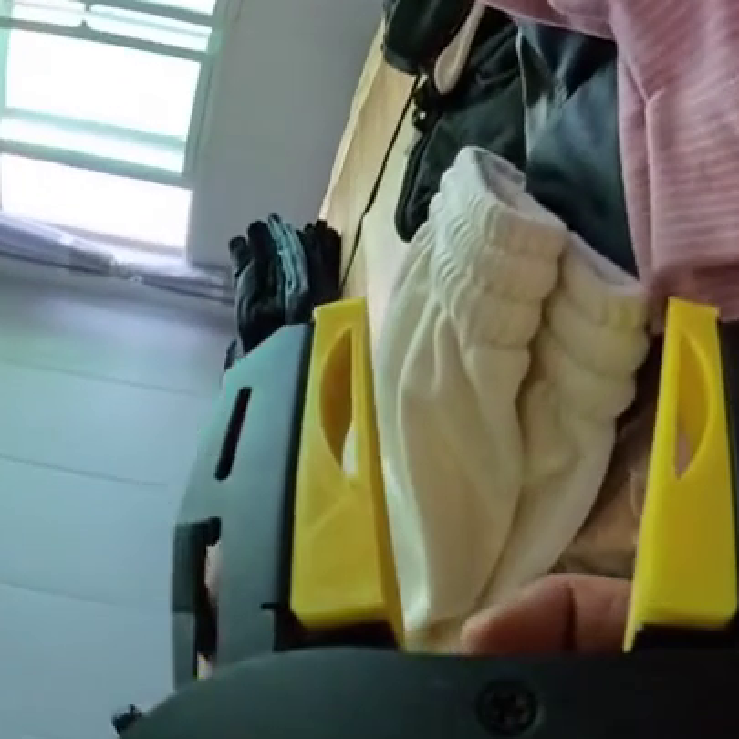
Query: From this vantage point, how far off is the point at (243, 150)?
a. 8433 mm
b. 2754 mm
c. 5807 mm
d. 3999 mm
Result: b. 2754 mm
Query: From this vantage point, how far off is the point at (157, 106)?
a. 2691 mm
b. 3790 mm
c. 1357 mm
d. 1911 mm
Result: a. 2691 mm
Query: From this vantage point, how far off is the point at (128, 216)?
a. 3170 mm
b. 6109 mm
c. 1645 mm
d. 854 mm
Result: a. 3170 mm
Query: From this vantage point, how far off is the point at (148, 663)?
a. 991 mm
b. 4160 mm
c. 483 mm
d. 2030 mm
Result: d. 2030 mm
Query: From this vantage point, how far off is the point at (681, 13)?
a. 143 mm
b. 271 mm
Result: a. 143 mm
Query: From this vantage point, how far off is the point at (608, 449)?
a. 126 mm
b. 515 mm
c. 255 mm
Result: c. 255 mm
